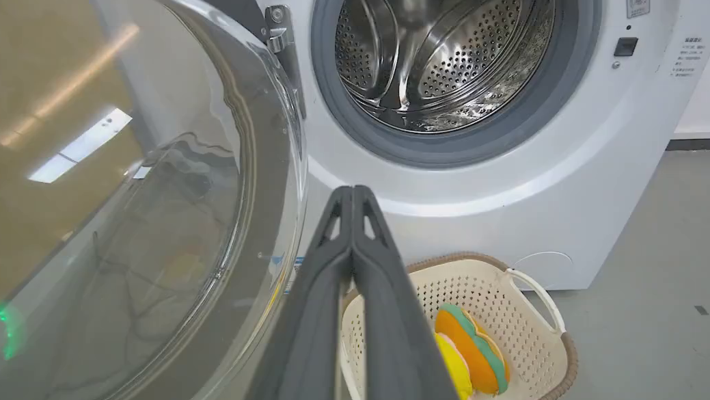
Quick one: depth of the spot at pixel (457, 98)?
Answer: 0.764 m
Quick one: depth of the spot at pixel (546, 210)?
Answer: 0.519 m
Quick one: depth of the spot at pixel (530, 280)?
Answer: 0.507 m
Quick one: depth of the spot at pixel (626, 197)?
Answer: 0.496 m
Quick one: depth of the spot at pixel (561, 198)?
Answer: 0.503 m
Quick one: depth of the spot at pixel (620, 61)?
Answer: 0.385 m
